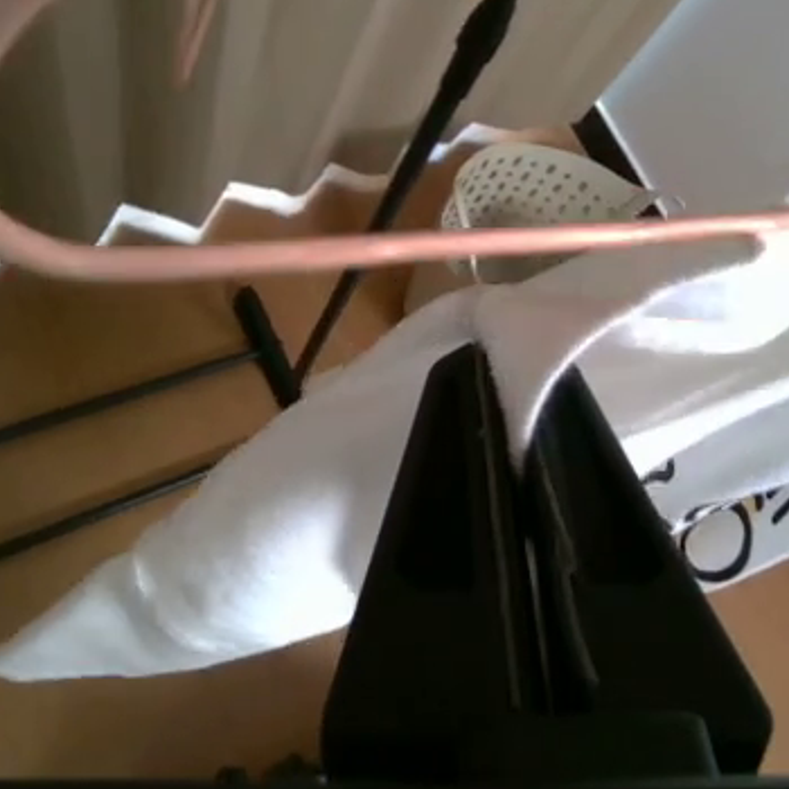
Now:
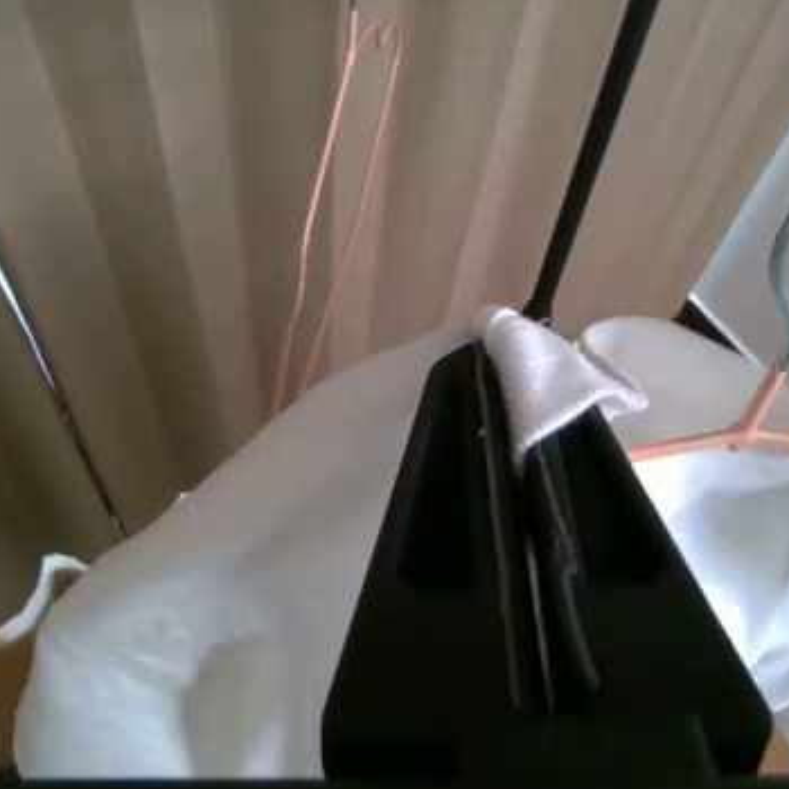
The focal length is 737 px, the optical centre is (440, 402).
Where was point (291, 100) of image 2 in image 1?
out of view
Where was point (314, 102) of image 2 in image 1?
out of view
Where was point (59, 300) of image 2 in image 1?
out of view
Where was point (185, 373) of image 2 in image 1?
[16, 42]
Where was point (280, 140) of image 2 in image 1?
out of view
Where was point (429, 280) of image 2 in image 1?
out of view
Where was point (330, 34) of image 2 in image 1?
out of view
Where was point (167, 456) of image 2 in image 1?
out of view
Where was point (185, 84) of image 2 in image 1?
out of view
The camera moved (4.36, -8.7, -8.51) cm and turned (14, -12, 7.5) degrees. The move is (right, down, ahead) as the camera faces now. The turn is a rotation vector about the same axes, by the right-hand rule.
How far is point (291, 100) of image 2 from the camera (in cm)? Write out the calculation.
Same point in image 1: out of view, so can't triangulate
Estimated depth ~ 79.1 cm
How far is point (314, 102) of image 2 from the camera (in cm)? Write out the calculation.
Same point in image 1: out of view, so can't triangulate
Estimated depth ~ 80.0 cm
